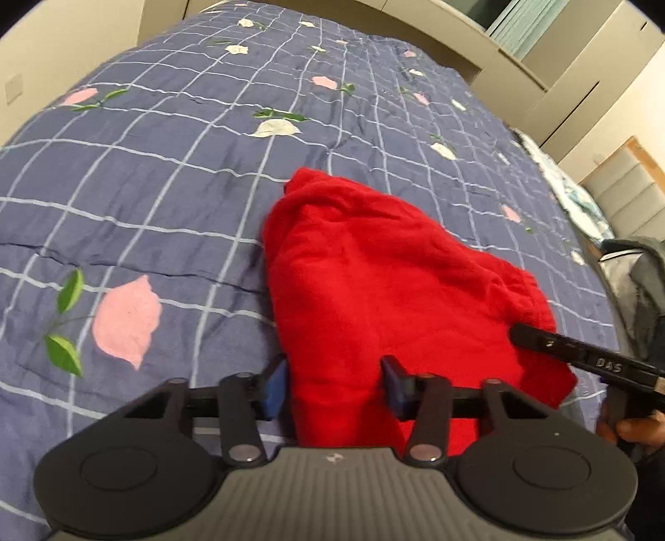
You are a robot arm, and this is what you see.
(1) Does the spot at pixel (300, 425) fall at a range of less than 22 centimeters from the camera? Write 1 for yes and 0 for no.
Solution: 1
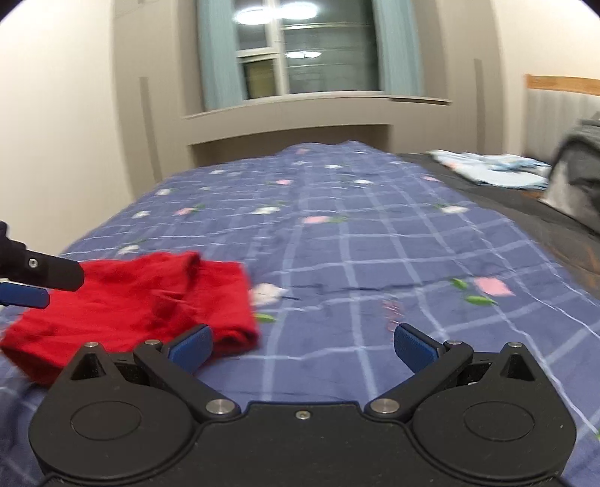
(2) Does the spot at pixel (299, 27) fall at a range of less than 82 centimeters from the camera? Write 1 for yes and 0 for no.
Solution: 0
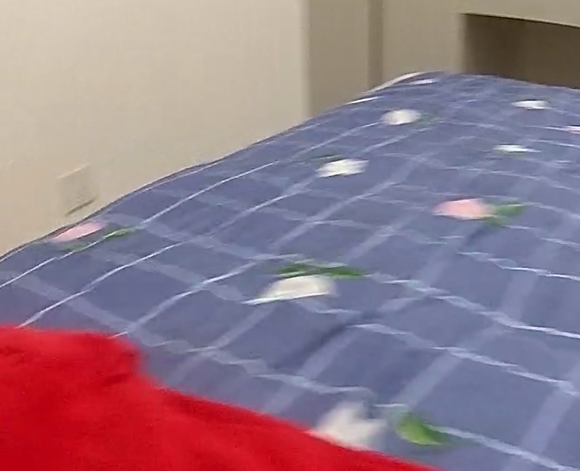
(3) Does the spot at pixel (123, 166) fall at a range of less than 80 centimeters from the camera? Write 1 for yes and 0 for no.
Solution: 0
